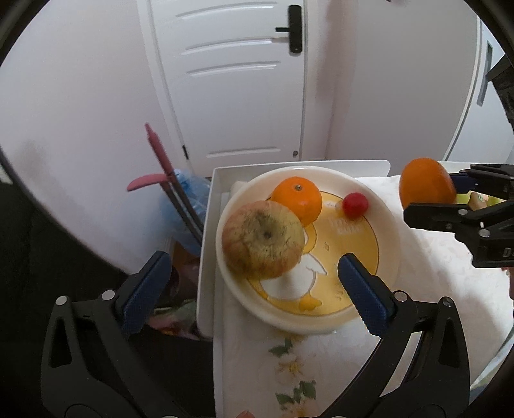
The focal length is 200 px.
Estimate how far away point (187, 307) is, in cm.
54.1
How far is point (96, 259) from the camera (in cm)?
27.1
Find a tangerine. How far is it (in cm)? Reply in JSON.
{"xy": [297, 193], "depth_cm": 20.1}
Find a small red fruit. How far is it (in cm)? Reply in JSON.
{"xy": [356, 205], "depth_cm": 20.9}
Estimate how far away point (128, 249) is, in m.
0.620
